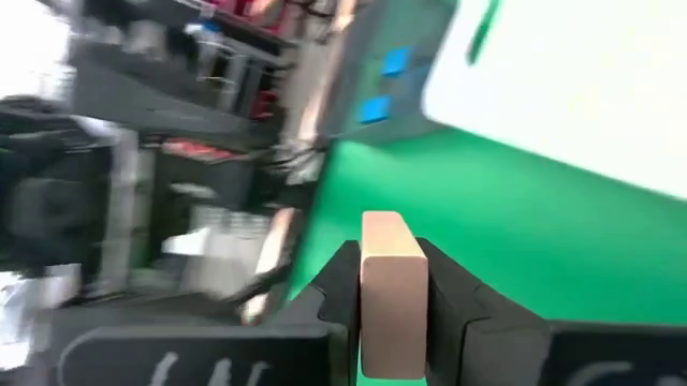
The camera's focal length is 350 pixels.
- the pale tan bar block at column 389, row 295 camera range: 7.6cm
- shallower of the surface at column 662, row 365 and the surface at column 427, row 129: the surface at column 662, row 365
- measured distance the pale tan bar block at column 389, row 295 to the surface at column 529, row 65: 25.1cm
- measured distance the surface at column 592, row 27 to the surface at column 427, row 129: 16.2cm
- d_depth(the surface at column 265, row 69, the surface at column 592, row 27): 332.6cm
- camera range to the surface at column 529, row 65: 25.7cm
